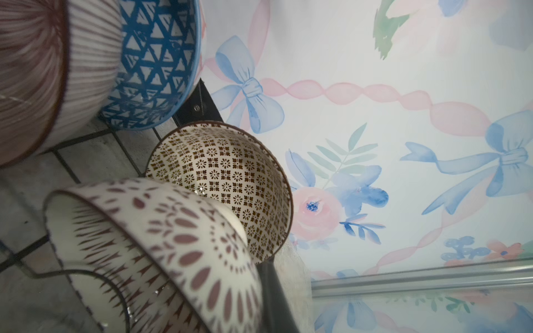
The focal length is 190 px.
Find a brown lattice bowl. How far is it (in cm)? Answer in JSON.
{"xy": [225, 178], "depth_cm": 18.8}
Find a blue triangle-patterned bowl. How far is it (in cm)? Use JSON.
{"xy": [155, 63], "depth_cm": 15.7}
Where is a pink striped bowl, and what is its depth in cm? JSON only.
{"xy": [35, 72], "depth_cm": 9.4}
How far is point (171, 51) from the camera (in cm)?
15.1
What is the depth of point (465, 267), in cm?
39.3
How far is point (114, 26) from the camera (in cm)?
6.9
